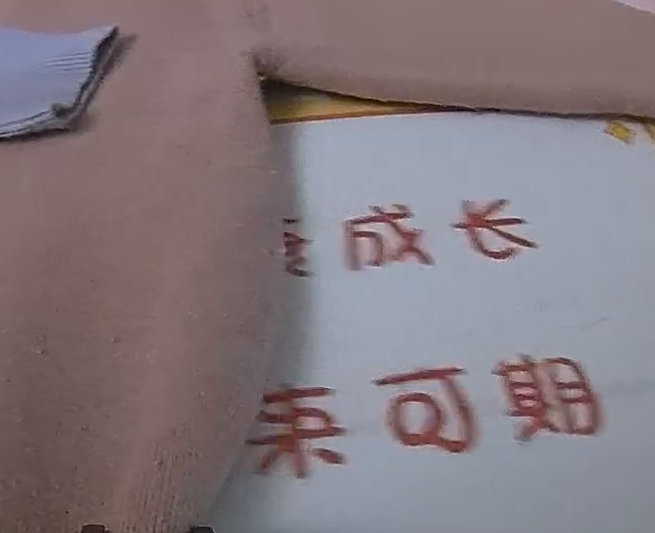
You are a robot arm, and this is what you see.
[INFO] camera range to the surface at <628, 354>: 208 mm
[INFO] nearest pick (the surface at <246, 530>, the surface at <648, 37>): The surface at <246, 530>
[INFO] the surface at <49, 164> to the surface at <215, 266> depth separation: 35 mm
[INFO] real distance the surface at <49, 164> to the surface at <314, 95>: 104 mm
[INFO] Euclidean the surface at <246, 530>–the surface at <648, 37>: 284 mm
